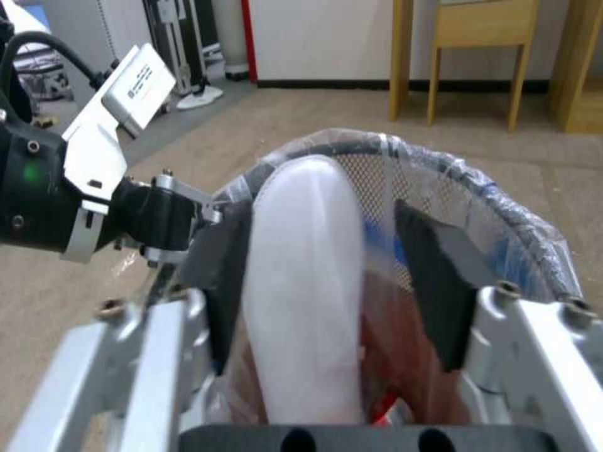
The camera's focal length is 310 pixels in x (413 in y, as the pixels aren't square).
Give me the range from the camera to the spot at pixel (246, 39). I need it in meters. A rough figure will do.
I'd say 2.3 metres.
Give me the range from the camera to the spot at pixel (501, 169). I need it in meters. A rough figure will do.
I'd say 1.0 metres.
Give me the range from the camera to the spot at pixel (250, 127). I need it in meters. A rough figure will do.
I'd say 1.7 metres.
Give me the range from the camera to the spot at pixel (502, 56). I need it in meters. A rough figure will do.
I'd say 1.5 metres.
Give me the range from the camera to the spot at pixel (237, 94). I need it in meters. A rough figure will do.
I'd say 2.3 metres.
Give me the range from the camera to the spot at pixel (26, 378). I need it in meters. A rough figure will do.
I'd say 0.7 metres.
Taking 5 metres as the threshold, is the spot at pixel (149, 29) beyond it from the camera?
nope
